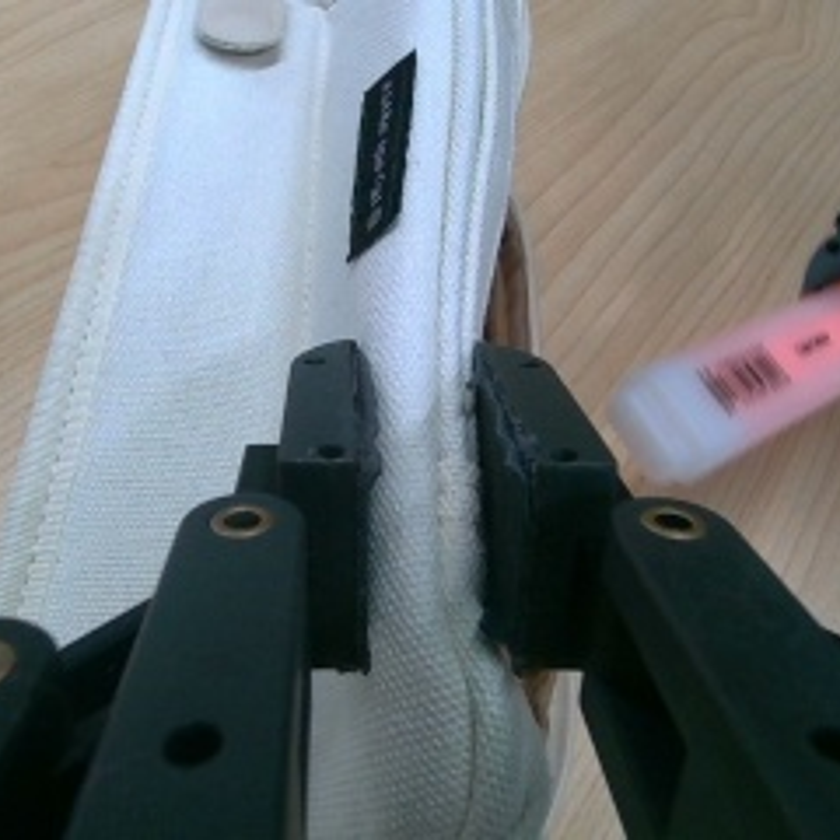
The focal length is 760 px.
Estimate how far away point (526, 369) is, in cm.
10.7
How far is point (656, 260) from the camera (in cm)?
24.4
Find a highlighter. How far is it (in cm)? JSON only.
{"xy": [705, 404], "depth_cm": 15.4}
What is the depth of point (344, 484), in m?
0.083
